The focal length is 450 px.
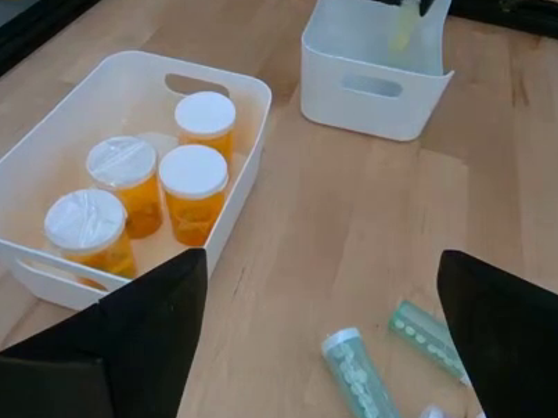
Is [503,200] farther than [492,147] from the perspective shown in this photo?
No

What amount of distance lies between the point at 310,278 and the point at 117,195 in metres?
0.152

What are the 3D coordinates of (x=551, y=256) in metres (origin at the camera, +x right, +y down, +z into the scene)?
(0.229, 0.040, 0.373)

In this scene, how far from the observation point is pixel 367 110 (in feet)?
1.410

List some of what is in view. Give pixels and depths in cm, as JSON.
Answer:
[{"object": "bottle", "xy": [403, 29], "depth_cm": 52.7}]

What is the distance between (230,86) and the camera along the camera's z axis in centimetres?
36.5

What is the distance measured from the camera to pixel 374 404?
27.2 centimetres

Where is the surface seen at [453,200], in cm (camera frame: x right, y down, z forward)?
(15.9, -0.8, 40.6)

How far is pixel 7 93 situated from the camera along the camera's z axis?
0.449 metres

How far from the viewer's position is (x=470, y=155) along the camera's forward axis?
447 mm

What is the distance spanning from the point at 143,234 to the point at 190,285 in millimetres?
262

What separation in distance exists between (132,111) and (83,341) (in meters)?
0.362

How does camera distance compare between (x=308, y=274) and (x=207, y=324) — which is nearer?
(x=207, y=324)

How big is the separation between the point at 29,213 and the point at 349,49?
40.7 cm

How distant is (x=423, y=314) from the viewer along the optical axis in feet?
1.051

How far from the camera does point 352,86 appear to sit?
424 mm

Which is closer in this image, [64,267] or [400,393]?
[64,267]

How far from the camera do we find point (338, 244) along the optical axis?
1.192ft
